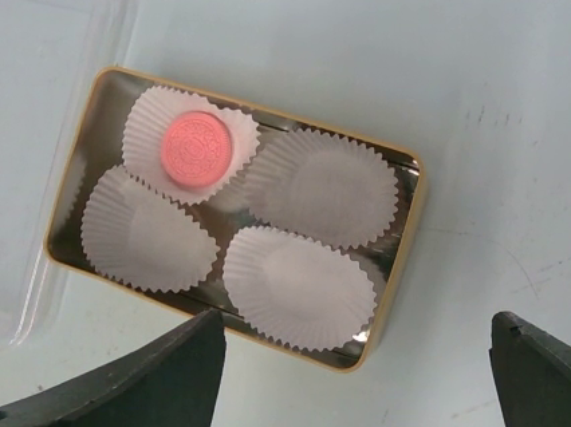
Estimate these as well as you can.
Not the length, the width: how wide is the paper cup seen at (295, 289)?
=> 5.7 centimeters
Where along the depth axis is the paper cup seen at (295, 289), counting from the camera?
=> 28.8 centimeters
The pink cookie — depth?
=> 30.3 centimeters
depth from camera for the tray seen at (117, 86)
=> 29.3 centimeters
